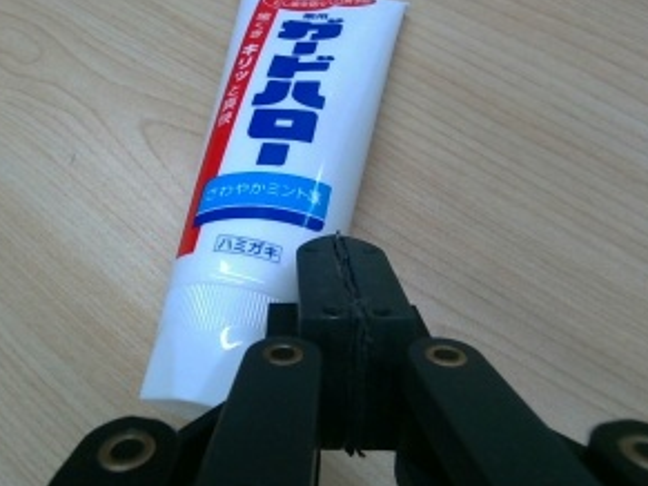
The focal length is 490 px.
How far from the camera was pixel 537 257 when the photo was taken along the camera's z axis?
0.15m

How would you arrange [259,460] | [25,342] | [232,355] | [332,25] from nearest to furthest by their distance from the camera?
[259,460]
[232,355]
[25,342]
[332,25]

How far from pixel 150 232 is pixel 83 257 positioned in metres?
0.02

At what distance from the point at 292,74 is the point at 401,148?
4.4 cm

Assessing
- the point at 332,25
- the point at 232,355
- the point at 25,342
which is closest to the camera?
the point at 232,355

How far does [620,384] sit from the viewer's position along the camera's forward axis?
13.4 centimetres

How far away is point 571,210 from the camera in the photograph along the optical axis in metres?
0.15

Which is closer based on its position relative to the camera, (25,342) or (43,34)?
(25,342)

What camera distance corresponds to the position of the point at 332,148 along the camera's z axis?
128 millimetres

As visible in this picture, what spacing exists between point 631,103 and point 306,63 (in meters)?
0.11

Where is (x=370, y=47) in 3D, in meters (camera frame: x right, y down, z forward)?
(0.015, -0.062, 0.155)

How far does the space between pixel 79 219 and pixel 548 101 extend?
16.1 centimetres

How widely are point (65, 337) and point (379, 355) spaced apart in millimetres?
102

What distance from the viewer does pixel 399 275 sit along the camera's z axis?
5.67 inches

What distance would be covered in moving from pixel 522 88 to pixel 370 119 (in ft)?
0.20

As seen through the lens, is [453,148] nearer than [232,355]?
No

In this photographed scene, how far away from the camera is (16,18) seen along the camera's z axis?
18.2cm

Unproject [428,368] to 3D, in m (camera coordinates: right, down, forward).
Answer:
(0.014, 0.018, 0.068)

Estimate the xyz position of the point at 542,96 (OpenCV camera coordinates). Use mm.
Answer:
(74, -50, 170)

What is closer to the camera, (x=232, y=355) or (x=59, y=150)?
(x=232, y=355)

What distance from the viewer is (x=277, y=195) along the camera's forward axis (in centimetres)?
12.0

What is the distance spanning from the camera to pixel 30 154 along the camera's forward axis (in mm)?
158

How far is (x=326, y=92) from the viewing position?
5.41 inches
